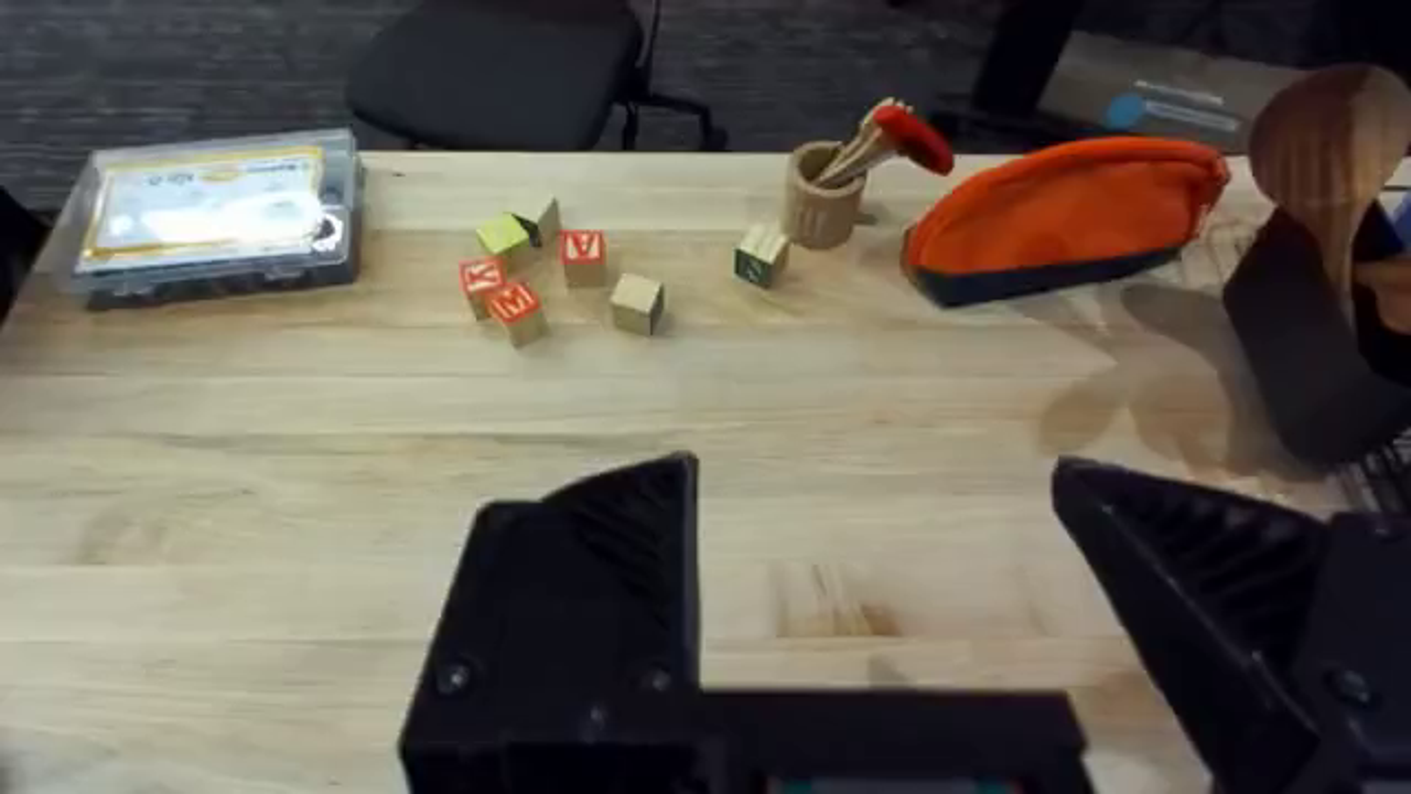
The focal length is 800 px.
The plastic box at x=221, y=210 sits 23.6in from the camera.
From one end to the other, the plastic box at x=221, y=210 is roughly 9.2in.
